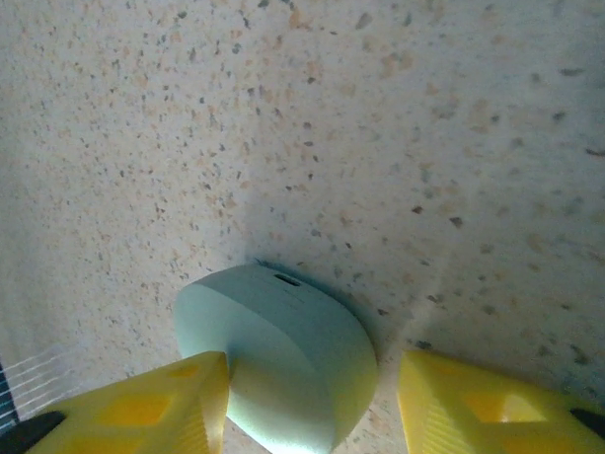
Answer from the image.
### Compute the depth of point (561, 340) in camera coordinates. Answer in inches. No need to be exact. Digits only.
3

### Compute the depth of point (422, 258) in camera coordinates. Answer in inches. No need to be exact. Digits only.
3

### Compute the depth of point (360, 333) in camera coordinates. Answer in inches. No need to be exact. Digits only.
4

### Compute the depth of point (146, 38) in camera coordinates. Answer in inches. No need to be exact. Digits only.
5

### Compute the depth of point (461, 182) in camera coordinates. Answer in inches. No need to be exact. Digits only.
3

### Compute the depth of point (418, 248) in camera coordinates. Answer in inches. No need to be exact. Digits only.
3

